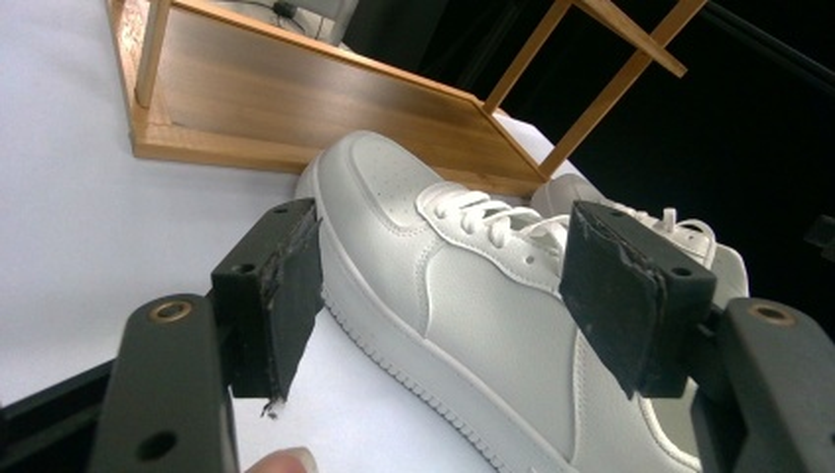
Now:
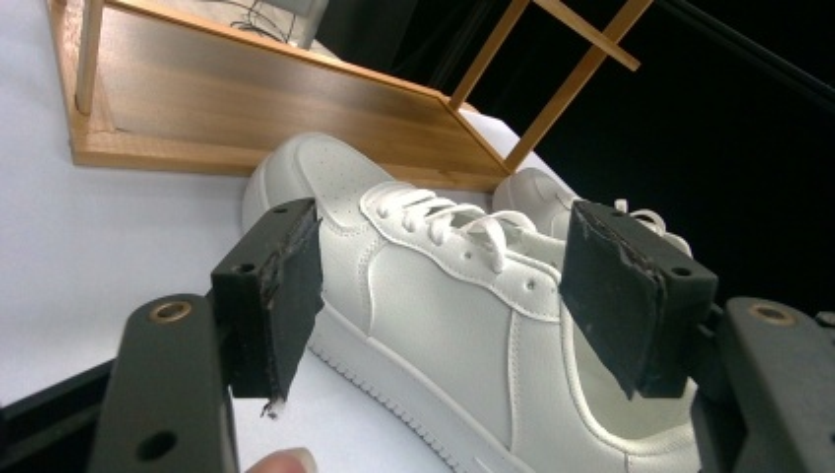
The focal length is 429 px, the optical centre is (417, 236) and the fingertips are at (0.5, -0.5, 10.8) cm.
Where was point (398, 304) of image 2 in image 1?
[457, 306]
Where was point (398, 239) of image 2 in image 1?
[457, 241]
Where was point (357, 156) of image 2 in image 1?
[408, 156]
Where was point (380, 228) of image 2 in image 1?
[438, 229]
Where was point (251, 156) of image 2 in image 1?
[300, 154]
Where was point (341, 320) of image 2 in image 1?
[396, 321]
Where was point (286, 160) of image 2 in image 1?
[341, 158]
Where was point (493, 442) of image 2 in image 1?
[551, 452]
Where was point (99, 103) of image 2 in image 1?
[157, 97]
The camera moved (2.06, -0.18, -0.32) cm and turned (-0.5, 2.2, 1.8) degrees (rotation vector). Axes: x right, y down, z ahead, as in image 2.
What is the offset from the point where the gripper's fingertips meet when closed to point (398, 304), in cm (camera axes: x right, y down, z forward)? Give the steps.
Same point in image 1: (457, 306)
Lens distortion: small
Corrected for the turn = (457, 306) rotated by (0.5, -2.2, -1.8) degrees = (443, 301)
Parallax in x = 443 - 398 = 45 px
Pixels from centre = 443 - 417 = 26 px
Depth = (focal length * move right - pixels from centre * move ahead) / parallax = (429 * 2.06 - 26 * (-0.32)) / 45 = (883.74 - (-8.32)) / 45 = 892.06 / 45 = 19.8 cm
Right of the camera = (x - centre x) * depth / focal length = (398 - 417) * 19.8 / 429 = -0.9 cm
Down from the camera = (y - centre y) * depth / focal length = (304 - 236) * 19.8 / 429 = 3.1 cm
From the fingertips = (right, down, depth) - fingertips = (-0.9, 3.1, 19.8) - (0.5, -0.5, 10.8) = (-1.4, 3.6, 9.0) cm
Between the fingers? no
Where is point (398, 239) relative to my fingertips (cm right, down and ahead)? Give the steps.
Same point in image 1: (457, 241)
Lens distortion: small
Corrected for the turn = (457, 241) rotated by (0.5, -2.2, -1.8) degrees = (441, 236)
Parallax in x = 441 - 398 = 43 px
Pixels from centre = 441 - 417 = 24 px
Depth = (focal length * move right - pixels from centre * move ahead) / parallax = (429 * 2.06 - 24 * (-0.32)) / 43 = (883.74 - (-7.68)) / 43 = 891.42 / 43 = 20.7 cm
Right of the camera = (x - centre x) * depth / focal length = (398 - 417) * 20.7 / 429 = -0.9 cm
Down from the camera = (y - centre y) * depth / focal length = (239 - 236) * 20.7 / 429 = 0.1 cm
From the fingertips = (right, down, depth) - fingertips = (-0.9, 0.1, 20.7) - (0.5, -0.5, 10.8) = (-1.4, 0.6, 9.9) cm
Between the fingers? no
